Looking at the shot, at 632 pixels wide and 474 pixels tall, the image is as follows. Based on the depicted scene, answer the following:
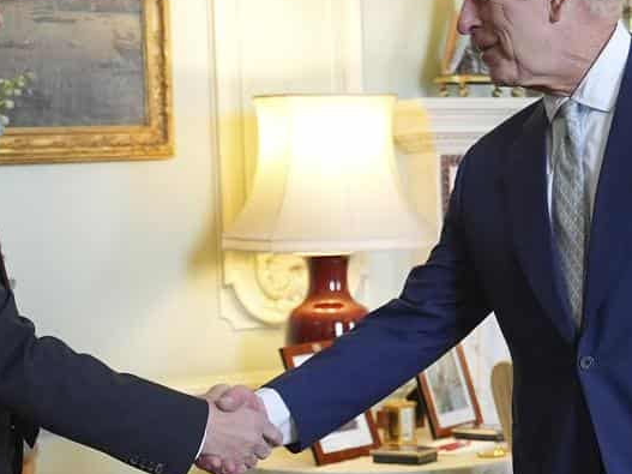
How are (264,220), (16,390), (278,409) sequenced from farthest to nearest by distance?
1. (264,220)
2. (278,409)
3. (16,390)

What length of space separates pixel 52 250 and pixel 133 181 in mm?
321

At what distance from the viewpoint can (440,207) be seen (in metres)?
4.60

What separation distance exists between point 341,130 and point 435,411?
848 mm

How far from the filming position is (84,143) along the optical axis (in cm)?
433

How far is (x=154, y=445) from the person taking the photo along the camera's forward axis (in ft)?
7.98

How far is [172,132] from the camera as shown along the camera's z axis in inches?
175

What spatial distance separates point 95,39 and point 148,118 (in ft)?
0.91

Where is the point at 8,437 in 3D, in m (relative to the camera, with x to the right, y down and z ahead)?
(-0.49, 0.32, 2.38)

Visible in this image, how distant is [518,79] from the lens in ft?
7.89

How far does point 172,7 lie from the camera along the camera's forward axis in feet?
14.7

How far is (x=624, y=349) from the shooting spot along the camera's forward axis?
2233 millimetres

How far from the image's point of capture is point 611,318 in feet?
7.34

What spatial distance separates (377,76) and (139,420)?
251 cm

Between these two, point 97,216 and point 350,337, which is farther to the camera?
point 97,216

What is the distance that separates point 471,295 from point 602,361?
570 mm

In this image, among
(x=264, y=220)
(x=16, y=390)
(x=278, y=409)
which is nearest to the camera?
(x=16, y=390)

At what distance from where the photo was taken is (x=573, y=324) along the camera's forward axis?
7.54ft

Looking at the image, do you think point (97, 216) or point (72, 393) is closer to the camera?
point (72, 393)

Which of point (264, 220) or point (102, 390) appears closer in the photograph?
point (102, 390)

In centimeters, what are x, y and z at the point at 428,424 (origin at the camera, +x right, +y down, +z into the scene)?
(33, 54, 426)

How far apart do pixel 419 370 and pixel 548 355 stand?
545 millimetres

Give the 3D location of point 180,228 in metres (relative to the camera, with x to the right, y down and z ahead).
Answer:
(-0.41, -0.03, 4.50)
